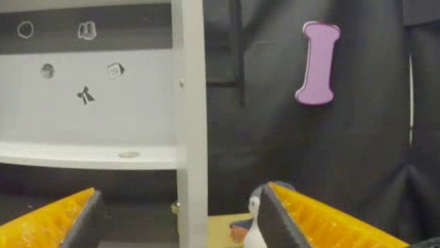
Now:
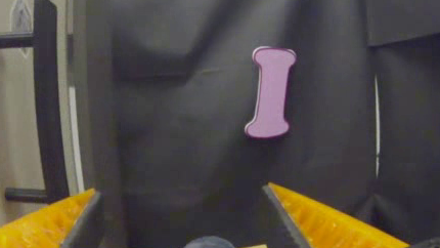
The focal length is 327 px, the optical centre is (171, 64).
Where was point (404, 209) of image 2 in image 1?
[434, 176]
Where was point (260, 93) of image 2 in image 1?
[309, 64]
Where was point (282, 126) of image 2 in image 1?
[328, 95]
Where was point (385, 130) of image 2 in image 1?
[417, 102]
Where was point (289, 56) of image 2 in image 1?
[334, 31]
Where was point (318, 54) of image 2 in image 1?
[359, 31]
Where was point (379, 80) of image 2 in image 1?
[413, 55]
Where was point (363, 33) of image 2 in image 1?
[399, 13]
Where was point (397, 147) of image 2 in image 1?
[428, 117]
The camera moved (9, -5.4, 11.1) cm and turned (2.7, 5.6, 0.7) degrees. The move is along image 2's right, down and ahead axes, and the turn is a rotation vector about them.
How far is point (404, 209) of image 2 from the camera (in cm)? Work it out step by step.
Same point in image 1: (434, 176)
Lens distortion: too large to triangulate
Depth ≈ 75.5 cm
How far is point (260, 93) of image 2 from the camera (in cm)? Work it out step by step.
Same point in image 1: (309, 64)
Lens distortion: too large to triangulate
Depth ≈ 92.0 cm
